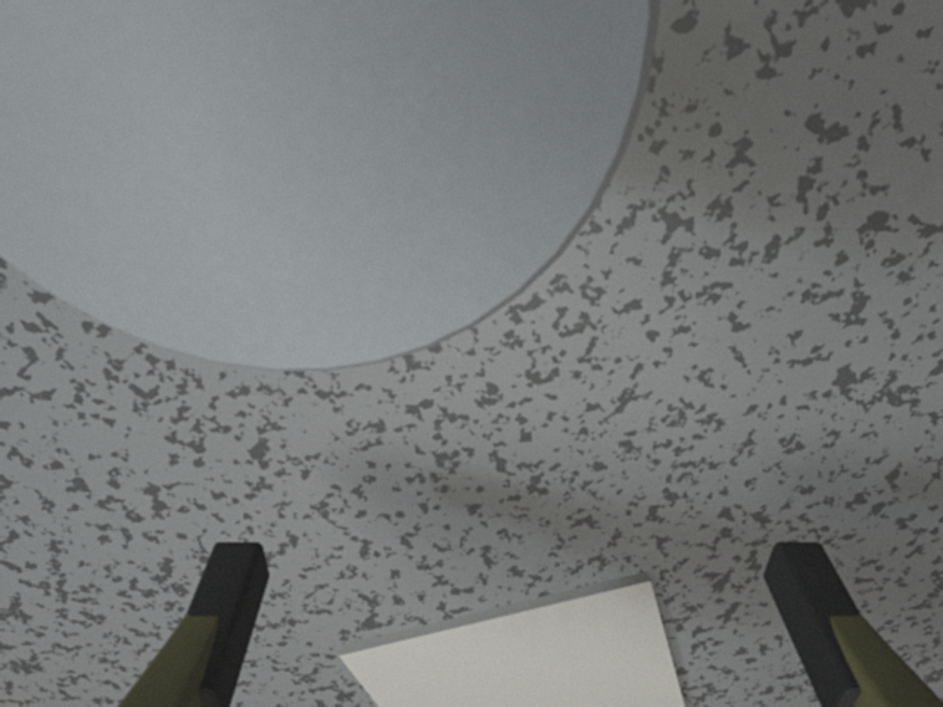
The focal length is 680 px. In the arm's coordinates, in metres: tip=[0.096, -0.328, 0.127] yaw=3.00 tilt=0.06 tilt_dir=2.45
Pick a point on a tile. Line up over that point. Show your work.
Tile: at (529, 654)
Where the gripper would land: (500, 432)
Offset right in the picture ≈ 0.011 m
Offset up in the picture ≈ -0.091 m
Picture right, in the arm's axes = (cos(yaw), sin(yaw)) = (cos(3.00), sin(3.00)) = (-0.990, 0.141)
Picture up, in the arm's axes = (-sin(yaw), cos(yaw)) = (-0.141, -0.990)
Move = offset right × picture right + offset up × picture up = 0.011 × (-0.990, 0.141) + (-0.091) × (-0.141, -0.990) = (0.002, 0.092) m
New position = tip + move = (0.096, -0.328) + (0.002, 0.092) = (0.098, -0.236) m
Distance to move = √(0.002² + 0.092²) = 0.092 m
Lined up already (within 0.02 m)? 0.092 ≥ 0.02, so no
